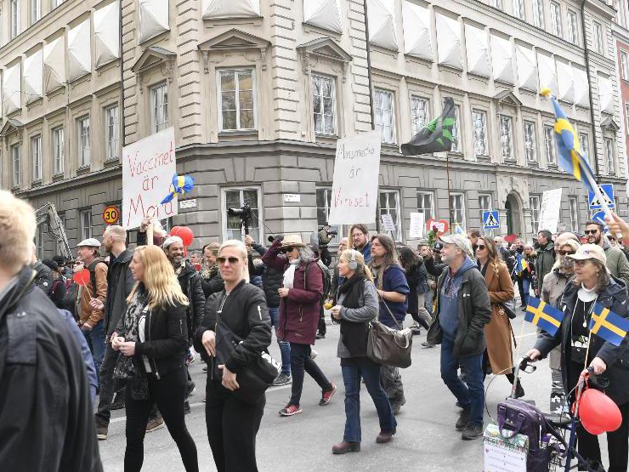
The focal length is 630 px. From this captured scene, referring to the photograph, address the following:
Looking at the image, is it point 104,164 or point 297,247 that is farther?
point 104,164

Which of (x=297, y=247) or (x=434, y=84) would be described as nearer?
(x=297, y=247)

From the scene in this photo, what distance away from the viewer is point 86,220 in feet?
82.4

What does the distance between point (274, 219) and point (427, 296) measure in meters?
6.45

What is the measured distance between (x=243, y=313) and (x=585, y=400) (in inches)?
91.1

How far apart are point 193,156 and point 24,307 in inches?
695

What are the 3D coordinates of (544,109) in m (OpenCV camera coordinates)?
(11.53, -6.34, 30.99)

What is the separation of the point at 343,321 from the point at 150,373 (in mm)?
2051

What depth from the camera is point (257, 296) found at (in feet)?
14.2

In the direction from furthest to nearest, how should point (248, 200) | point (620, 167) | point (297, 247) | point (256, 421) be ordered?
point (620, 167), point (248, 200), point (297, 247), point (256, 421)

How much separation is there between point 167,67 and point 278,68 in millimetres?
3629

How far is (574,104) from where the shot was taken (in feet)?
111

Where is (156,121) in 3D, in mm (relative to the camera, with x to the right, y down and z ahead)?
(-5276, -3846, 21165)

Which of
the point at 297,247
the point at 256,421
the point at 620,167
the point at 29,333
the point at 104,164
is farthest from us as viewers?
the point at 620,167

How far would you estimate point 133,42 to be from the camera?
22.0 meters

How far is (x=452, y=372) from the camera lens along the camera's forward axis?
628cm

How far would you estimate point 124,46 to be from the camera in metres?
22.3

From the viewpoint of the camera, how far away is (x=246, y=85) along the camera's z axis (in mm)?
19715

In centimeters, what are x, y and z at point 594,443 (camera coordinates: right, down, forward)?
(208, 154, 459)

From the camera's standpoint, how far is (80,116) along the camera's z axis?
2509 cm

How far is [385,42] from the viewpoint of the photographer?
74.8 feet

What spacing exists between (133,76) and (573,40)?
81.9 feet

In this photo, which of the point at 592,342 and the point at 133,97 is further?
the point at 133,97
